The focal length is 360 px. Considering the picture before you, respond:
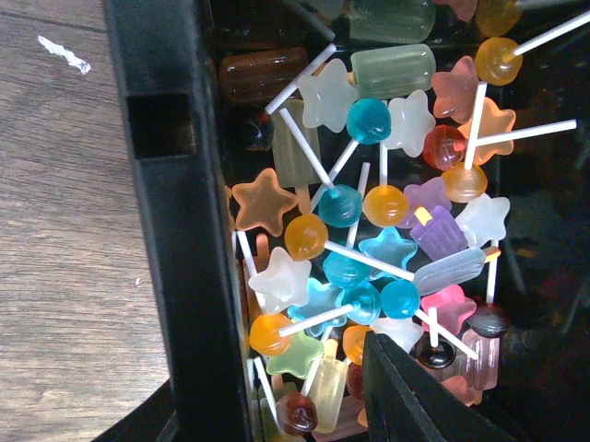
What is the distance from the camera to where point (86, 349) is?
4.87 inches

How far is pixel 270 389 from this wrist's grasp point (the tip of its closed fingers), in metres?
0.04

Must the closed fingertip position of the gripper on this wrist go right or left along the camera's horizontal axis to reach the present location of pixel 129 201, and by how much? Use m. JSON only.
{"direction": "left", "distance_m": 0.055}

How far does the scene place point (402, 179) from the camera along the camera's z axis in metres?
0.13

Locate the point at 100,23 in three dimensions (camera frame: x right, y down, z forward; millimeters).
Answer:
(-58, -59, 105)

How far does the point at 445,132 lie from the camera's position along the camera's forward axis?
12.1 cm

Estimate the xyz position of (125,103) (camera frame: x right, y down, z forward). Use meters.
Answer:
(-0.021, -0.015, 0.043)

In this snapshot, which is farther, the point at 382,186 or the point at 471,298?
the point at 471,298

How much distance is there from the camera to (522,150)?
0.13 meters

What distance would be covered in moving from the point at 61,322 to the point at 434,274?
0.427 ft

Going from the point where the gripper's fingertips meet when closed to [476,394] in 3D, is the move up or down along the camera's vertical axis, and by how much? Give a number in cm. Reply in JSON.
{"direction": "down", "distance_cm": 3.5}

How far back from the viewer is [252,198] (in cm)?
11.5

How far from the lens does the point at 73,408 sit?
12.7 centimetres

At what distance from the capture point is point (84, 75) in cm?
10.7

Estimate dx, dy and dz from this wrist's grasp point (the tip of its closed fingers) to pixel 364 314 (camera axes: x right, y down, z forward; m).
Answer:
(0.022, -0.003, 0.030)

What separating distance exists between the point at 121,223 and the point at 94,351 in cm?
4.7

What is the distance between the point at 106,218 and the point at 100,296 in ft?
0.09

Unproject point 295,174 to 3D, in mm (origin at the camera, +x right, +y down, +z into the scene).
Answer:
(-1, -16, 119)

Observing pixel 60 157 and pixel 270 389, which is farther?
pixel 270 389

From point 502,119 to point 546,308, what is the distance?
6.8cm

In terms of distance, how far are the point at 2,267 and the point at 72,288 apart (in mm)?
21

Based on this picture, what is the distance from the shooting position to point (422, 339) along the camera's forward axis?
0.14 m

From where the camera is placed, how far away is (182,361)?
52 millimetres

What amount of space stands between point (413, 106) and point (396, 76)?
0.01 metres

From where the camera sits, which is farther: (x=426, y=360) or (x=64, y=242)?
(x=426, y=360)
